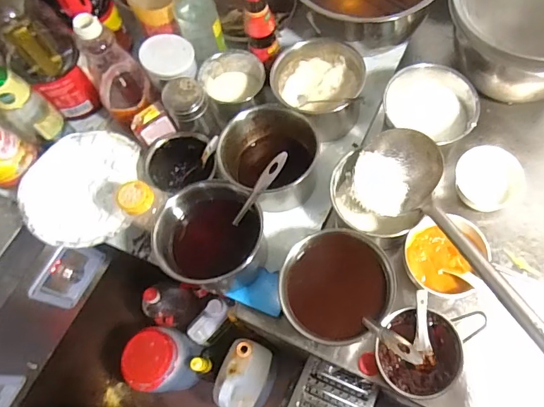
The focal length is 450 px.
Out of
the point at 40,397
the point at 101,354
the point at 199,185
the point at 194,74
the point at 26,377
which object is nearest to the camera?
the point at 199,185

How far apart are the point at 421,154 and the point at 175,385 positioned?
1.003 meters

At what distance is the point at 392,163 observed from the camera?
66.5cm

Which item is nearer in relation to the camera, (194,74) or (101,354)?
(194,74)

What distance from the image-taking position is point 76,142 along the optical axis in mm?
810

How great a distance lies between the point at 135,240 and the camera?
0.795 metres

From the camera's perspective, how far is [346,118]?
78.9 centimetres

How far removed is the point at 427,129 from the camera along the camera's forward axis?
27.80 inches

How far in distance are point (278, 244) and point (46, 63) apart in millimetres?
456

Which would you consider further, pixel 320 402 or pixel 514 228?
pixel 320 402

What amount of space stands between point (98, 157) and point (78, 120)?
111 millimetres

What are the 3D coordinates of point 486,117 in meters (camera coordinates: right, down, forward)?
(0.416, -0.167, 0.812)

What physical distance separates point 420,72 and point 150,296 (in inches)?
35.97

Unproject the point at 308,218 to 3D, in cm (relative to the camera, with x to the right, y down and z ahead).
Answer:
(6.7, 2.6, 75.9)

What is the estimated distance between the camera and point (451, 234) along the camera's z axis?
1.792 ft

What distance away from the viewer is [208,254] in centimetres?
73.9

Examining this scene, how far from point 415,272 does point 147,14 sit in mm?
639

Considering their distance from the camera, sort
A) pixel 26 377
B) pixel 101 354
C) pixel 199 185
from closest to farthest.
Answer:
pixel 199 185 → pixel 26 377 → pixel 101 354

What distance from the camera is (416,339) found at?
627mm

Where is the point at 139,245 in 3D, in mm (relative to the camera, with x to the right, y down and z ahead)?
(-218, 72, 797)

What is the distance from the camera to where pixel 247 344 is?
3.959 feet

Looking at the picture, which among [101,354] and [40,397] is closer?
[40,397]

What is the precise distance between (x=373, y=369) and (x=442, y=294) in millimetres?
153
